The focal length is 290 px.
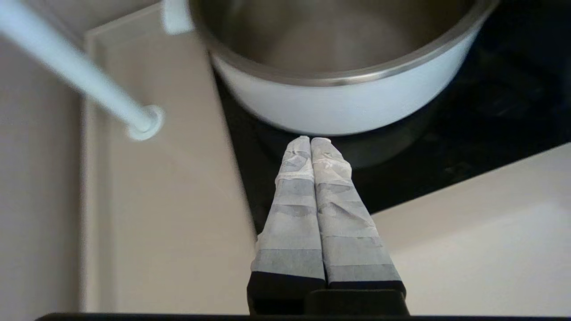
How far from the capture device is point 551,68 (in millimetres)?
333

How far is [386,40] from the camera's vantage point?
38.0 cm

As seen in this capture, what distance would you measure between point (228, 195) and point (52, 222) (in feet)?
0.673

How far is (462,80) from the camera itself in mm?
347

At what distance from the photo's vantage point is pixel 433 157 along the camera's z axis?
31.6 centimetres

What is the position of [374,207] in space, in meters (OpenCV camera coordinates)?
(0.093, 0.045, 0.306)

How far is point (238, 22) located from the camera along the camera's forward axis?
397 mm

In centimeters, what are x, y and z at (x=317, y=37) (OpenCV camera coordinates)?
(4.4, -17.8, 40.5)

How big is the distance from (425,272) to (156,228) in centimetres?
29.3

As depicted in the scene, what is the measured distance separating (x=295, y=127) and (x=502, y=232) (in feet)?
0.760

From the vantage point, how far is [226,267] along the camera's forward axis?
0.308m

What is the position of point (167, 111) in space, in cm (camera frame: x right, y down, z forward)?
(-16.7, -7.5, 41.0)

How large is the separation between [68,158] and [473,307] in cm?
49.8

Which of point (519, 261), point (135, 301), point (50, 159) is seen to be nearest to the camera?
point (519, 261)

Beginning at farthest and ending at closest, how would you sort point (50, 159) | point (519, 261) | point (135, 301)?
point (50, 159) > point (135, 301) > point (519, 261)

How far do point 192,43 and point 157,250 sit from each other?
314 mm

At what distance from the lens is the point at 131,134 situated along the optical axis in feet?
1.325

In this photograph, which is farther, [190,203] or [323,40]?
[323,40]

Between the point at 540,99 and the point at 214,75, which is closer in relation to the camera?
the point at 540,99

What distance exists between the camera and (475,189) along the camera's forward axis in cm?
29.5

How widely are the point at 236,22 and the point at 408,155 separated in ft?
0.933

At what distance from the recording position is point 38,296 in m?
0.291

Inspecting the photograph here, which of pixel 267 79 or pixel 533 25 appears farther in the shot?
pixel 533 25
